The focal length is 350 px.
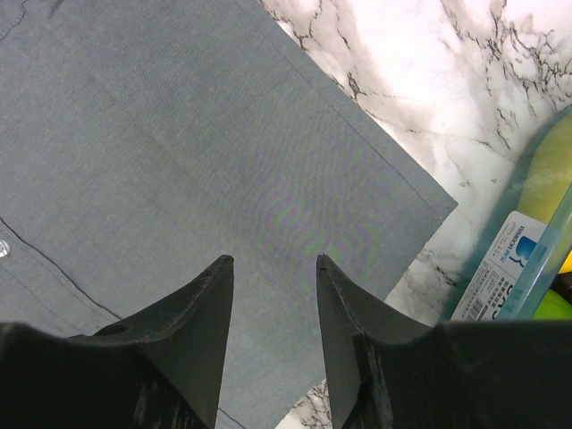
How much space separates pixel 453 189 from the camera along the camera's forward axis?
24.3 centimetres

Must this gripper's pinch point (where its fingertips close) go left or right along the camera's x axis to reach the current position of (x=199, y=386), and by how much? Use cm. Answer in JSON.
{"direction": "left", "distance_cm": 1.7}

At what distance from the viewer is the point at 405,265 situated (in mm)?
252

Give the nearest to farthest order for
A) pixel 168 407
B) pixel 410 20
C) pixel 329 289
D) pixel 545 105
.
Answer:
pixel 168 407 < pixel 329 289 < pixel 410 20 < pixel 545 105

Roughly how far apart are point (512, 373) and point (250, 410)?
28.1 centimetres

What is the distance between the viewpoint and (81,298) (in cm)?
23.8

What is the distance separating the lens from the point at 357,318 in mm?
80

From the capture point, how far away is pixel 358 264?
0.24 m

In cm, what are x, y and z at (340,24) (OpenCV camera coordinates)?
(3.1, -11.5, 20.8)

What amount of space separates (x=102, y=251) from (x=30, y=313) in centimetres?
7.0

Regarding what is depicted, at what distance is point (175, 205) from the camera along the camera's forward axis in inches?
8.87

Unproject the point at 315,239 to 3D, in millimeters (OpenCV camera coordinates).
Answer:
(19, 16, 238)

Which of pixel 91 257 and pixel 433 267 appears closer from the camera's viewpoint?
pixel 91 257

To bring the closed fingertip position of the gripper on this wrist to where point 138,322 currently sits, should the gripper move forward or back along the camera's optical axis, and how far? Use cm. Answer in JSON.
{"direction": "back", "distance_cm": 7.0}

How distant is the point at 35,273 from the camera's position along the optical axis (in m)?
0.23

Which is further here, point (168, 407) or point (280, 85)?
point (280, 85)

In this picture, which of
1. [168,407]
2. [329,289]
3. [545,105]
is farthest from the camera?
[545,105]

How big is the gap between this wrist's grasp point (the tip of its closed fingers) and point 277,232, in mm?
86

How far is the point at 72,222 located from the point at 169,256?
0.210 ft

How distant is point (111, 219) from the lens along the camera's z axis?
0.23m

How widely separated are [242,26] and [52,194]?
0.511 feet

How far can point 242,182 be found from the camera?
0.736 feet

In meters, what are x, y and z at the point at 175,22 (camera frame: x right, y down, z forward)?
(-0.064, -0.110, 0.198)

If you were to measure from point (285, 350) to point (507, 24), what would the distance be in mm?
261

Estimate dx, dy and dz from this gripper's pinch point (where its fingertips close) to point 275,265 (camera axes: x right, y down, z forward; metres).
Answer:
(-0.003, 0.014, 0.090)

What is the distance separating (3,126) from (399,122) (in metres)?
0.24
